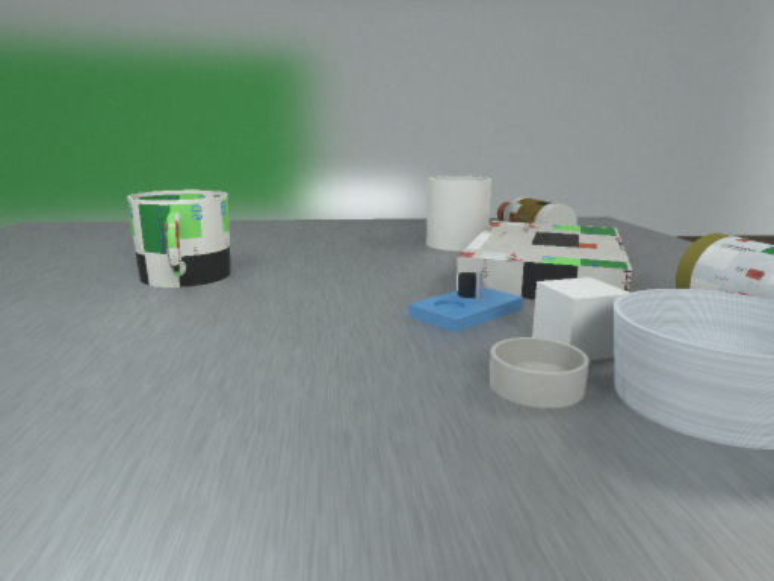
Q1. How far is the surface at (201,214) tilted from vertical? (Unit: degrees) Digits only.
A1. 1

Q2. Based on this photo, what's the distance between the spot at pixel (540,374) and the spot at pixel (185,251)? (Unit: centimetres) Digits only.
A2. 33.7

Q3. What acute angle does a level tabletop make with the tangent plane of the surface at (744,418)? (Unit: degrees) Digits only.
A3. 83

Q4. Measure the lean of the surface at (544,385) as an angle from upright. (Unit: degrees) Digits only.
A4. 1

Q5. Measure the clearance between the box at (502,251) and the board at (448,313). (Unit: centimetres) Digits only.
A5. 0.4

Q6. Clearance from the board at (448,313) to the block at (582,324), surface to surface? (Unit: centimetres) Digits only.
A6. 4.4

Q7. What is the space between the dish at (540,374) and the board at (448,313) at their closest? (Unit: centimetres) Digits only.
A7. 6.5

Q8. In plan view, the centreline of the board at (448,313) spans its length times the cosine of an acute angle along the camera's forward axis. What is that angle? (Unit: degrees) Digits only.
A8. 47

